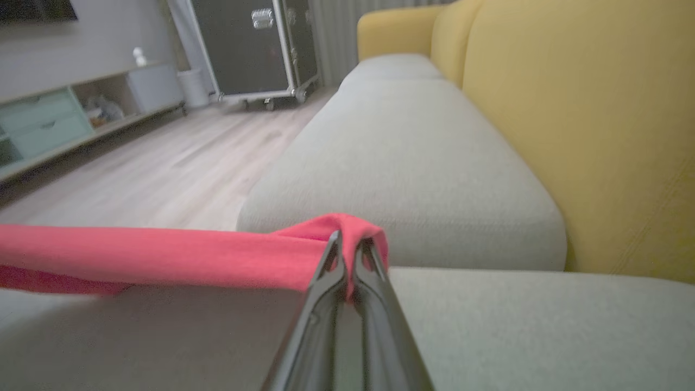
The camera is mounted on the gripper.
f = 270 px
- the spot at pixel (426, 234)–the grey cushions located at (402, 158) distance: 17.9 cm
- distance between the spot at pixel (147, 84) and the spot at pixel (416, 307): 281.7 cm
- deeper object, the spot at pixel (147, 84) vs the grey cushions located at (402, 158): the spot at pixel (147, 84)
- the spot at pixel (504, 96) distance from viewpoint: 72.1 cm
